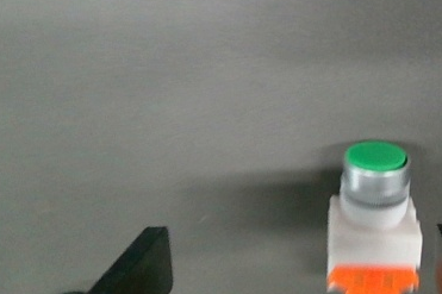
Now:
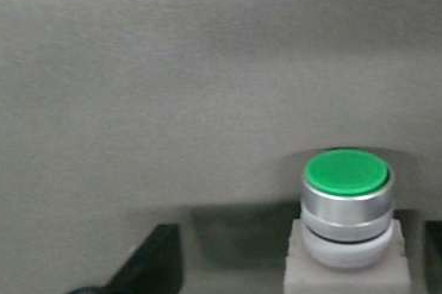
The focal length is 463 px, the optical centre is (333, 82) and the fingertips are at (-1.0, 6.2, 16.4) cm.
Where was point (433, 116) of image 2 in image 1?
[439, 117]
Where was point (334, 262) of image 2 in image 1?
[365, 222]
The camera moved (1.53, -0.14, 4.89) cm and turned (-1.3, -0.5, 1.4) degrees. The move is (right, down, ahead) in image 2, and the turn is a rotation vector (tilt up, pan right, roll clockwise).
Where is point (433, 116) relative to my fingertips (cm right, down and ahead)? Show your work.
Match in image 1: (439, 117)
Lens distortion: small, but the parallax is too slight for a reliable depth
Estimated depth ≈ 14.5 cm
Right of the camera = (x − centre x) × depth ÷ focal length = (433 − 333) × 14.5 ÷ 463 = 3.1 cm
Down from the camera = (y − centre y) × depth ÷ focal length = (116 − 82) × 14.5 ÷ 463 = 1.1 cm
From the fingertips = (right, down, depth) − fingertips = (3.1, 1.1, 14.5) − (-1.0, 6.2, 16.4) = (4.1, -5.1, -1.9) cm
Between the fingers? no
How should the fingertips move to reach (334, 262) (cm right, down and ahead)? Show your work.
Match in image 1: (365, 222)
Lens distortion: small
Without the rotation = (365, 222) rotated by (1.3, 0.5, -1.4) degrees = (372, 210)
Parallax in y = 210 − 262 = -52 px
Pixels from centre = 210 − 82 = 128 px
Depth = (focal length × move down − pixels from centre × move ahead) ÷ parallax = (463 × (-0.14) − 128 × 4.89) ÷ (-52) = (-64.82 − 625.92) ÷ (-52) = -690.74 ÷ (-52) = 13.3 cm
Right of the camera = (x − centre x) × depth ÷ focal length = (334 − 333) × 13.3 ÷ 463 = 0.0 cm
Down from the camera = (y − centre y) × depth ÷ focal length = (262 − 82) × 13.3 ÷ 463 = 5.2 cm
From the fingertips = (right, down, depth) − fingertips = (0.0, 5.2, 13.3) − (-1.0, 6.2, 16.4) = (1.0, -1.0, -3.1) cm
Between the fingers? maybe
